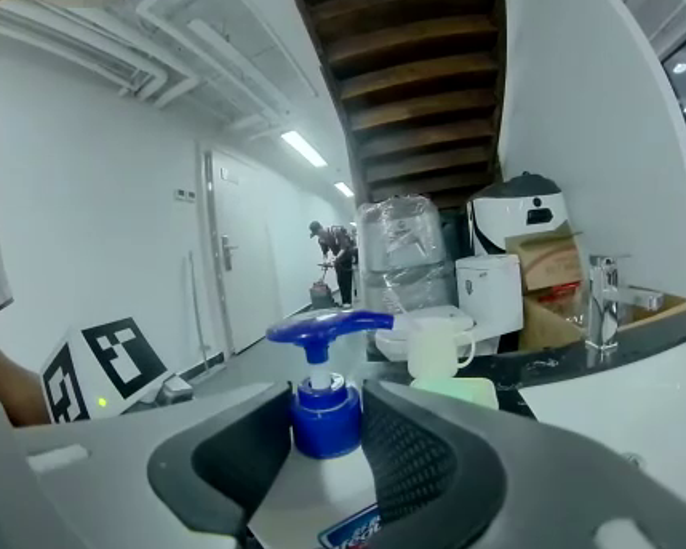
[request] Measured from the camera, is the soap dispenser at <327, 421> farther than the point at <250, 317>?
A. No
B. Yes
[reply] A. No
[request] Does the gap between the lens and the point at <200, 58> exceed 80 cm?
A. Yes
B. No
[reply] A. Yes
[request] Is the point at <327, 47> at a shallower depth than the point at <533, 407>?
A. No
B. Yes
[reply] A. No
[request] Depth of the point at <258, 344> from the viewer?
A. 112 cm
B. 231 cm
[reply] B. 231 cm
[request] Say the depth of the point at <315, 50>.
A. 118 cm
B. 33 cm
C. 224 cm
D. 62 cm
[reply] A. 118 cm
